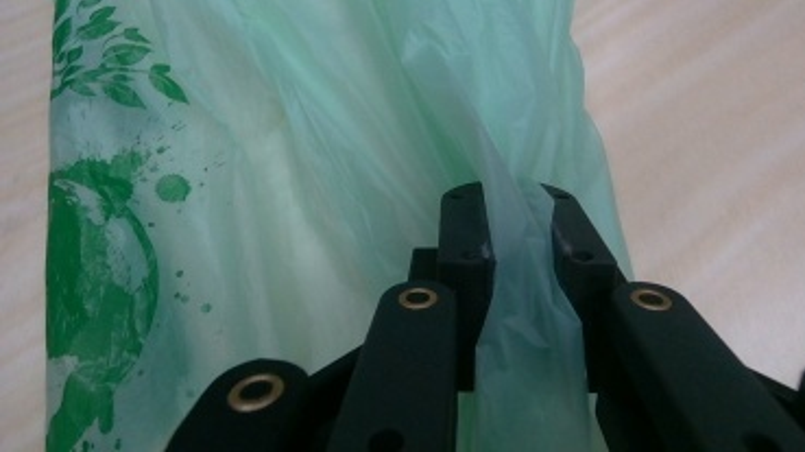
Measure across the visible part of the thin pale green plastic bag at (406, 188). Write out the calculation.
Physical span ≈ 13.6 cm
Opposite edges: (51, 188), (609, 188)
Span in pixels = 609 - 51 = 558 px
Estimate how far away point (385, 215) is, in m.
0.106
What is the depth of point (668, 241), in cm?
12.9
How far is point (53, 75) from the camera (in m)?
0.139
